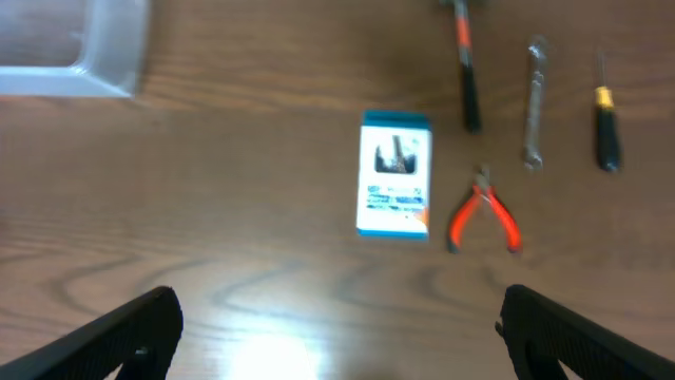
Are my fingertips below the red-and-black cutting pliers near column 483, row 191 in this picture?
yep

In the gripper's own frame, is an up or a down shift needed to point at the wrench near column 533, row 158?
down

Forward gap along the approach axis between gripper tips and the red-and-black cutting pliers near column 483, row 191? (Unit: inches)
11.2 inches

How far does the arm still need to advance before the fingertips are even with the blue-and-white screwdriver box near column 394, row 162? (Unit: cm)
29.1 centimeters

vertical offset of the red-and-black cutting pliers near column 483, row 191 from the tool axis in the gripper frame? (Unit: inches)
3.7 inches down

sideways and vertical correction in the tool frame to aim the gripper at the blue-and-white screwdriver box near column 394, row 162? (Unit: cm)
6.6 centimeters to the right; 6.2 centimeters down

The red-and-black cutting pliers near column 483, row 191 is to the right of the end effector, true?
yep

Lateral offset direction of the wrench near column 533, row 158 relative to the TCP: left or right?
right

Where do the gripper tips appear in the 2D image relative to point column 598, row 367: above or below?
above

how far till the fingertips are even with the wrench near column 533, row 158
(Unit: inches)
12.1 inches

